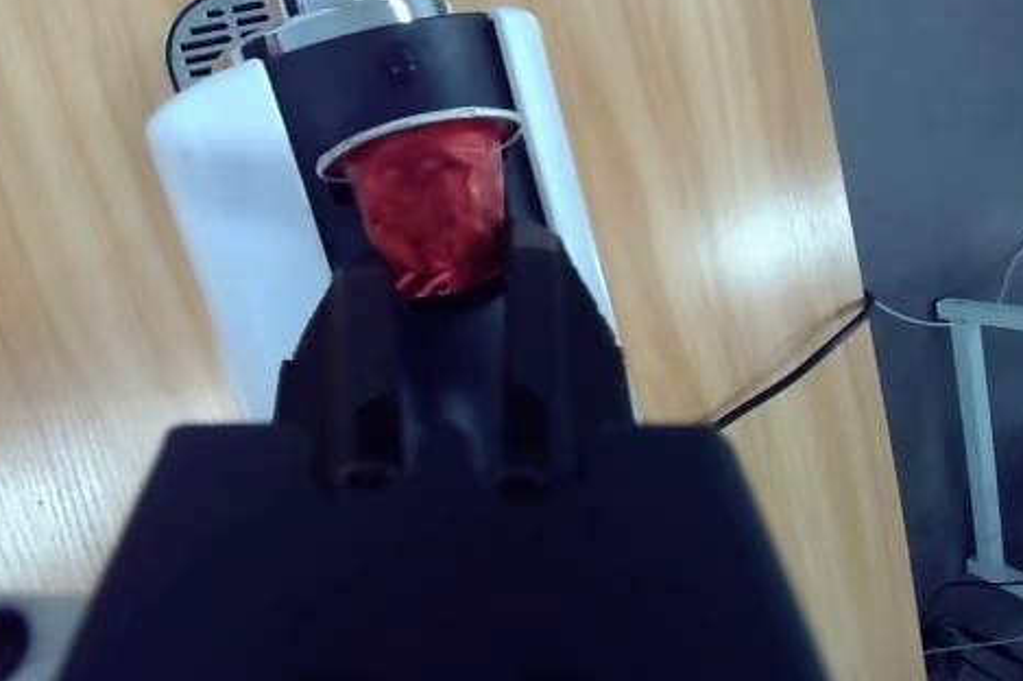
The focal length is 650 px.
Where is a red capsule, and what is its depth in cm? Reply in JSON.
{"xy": [430, 204], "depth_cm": 11.2}
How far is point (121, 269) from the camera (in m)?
0.308
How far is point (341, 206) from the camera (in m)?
0.129
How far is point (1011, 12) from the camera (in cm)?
152.5
